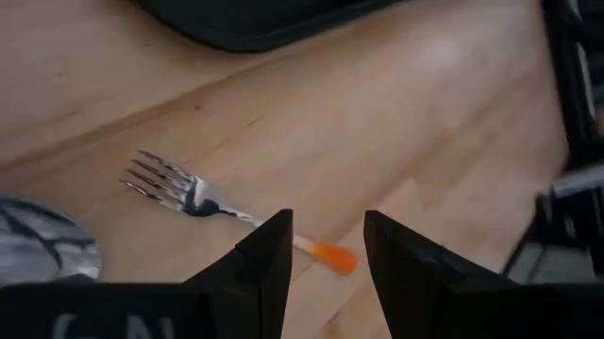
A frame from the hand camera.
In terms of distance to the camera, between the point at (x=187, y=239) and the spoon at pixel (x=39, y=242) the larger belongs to the point at (x=187, y=239).
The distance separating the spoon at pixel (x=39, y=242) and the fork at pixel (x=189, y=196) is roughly 67 mm.
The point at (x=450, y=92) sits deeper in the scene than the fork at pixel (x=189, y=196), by 157 mm.
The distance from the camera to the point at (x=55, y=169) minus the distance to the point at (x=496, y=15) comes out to -258 mm.
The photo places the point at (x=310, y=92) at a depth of 223 mm.
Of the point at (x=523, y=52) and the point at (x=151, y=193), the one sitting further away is the point at (x=523, y=52).
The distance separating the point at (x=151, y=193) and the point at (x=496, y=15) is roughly 462 mm.
